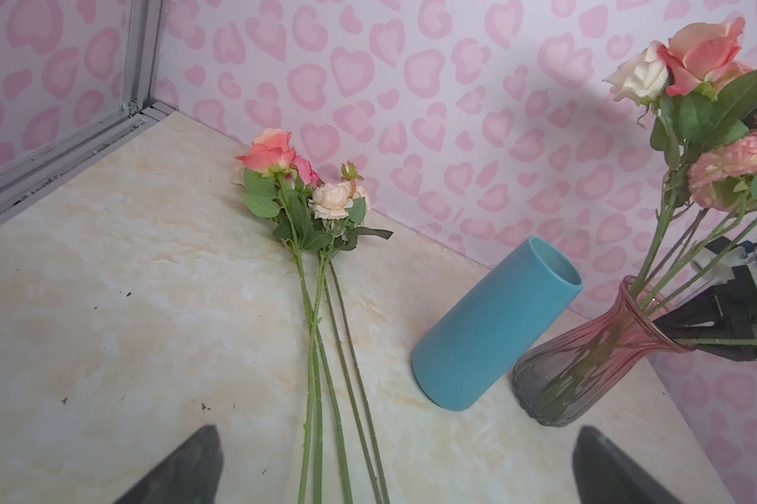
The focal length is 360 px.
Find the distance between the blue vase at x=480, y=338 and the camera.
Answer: 391 millimeters
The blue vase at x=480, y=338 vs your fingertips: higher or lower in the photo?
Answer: higher
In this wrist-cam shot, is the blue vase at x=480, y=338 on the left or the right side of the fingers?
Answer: right
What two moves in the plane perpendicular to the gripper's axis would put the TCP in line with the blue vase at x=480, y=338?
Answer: 98 millimeters right, 176 millimeters down
